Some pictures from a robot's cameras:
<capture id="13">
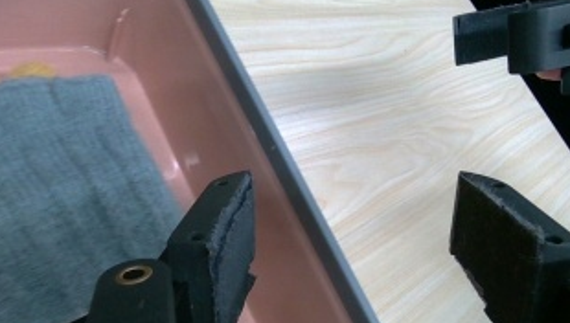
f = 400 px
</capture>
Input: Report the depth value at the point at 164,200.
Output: Around 0.154m
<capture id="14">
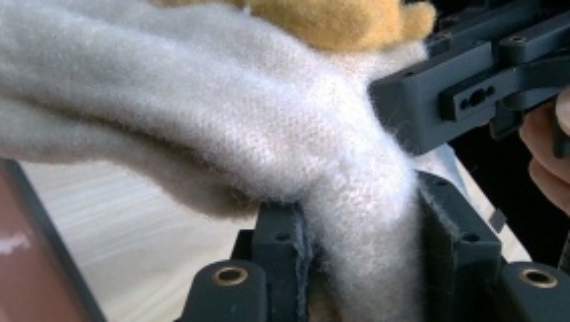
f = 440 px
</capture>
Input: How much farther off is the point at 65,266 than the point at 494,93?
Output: Around 0.055m
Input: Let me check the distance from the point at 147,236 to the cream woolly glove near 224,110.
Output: Around 0.238m
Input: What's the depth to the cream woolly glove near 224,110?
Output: Around 0.082m
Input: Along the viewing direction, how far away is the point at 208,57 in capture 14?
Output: Around 0.103m
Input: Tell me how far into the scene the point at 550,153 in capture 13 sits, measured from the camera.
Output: Around 0.503m
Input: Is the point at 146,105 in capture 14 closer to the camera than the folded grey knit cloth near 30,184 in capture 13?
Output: Yes
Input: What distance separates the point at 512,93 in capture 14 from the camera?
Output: Around 0.126m
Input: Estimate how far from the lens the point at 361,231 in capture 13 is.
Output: Around 0.294m
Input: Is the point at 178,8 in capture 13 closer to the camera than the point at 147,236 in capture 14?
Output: Yes
